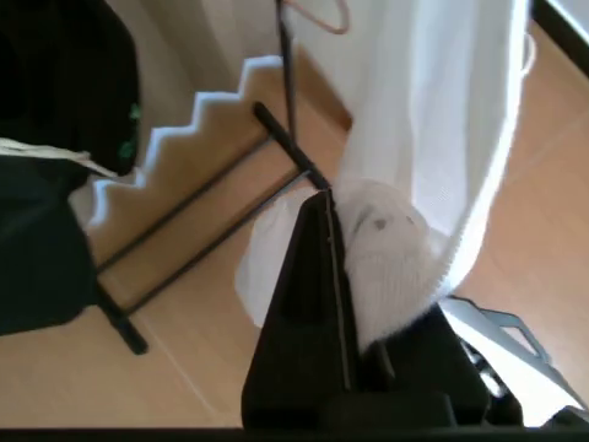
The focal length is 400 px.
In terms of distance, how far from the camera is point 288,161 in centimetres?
133.6

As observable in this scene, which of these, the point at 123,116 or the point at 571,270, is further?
the point at 571,270

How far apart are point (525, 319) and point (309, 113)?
962 mm

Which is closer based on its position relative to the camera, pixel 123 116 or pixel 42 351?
pixel 123 116

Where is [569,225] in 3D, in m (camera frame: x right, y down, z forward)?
(0.902, 0.014, 1.282)

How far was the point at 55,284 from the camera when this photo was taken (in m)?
0.52

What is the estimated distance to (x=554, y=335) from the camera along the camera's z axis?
1.23 meters

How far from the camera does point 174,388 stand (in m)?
1.23

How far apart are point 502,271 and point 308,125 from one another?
0.79 metres

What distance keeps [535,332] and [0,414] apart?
5.445 ft

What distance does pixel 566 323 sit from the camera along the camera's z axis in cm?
123.1

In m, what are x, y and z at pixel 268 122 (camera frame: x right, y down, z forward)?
(-0.088, -0.327, 1.333)

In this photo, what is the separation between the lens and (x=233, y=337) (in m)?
1.25

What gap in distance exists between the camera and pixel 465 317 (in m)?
0.99

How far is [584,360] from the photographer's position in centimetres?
121.0

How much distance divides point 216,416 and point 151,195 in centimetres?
71.8

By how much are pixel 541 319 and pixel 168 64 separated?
132.9 centimetres

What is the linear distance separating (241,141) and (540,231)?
1026mm

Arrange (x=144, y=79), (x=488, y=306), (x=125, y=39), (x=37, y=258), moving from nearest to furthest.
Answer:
(x=37, y=258) < (x=125, y=39) < (x=144, y=79) < (x=488, y=306)

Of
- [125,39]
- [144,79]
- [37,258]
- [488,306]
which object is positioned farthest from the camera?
[488,306]

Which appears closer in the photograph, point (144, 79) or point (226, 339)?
point (144, 79)

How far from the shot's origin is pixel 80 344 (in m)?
1.27

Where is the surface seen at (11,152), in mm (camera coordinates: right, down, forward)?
(-263, -64, 381)
